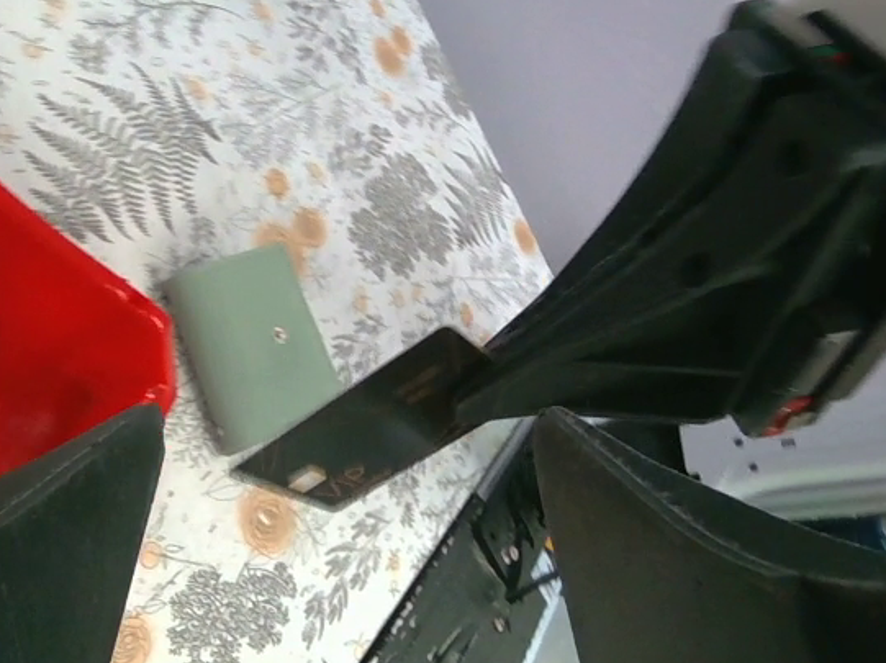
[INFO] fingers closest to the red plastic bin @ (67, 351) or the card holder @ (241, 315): the red plastic bin
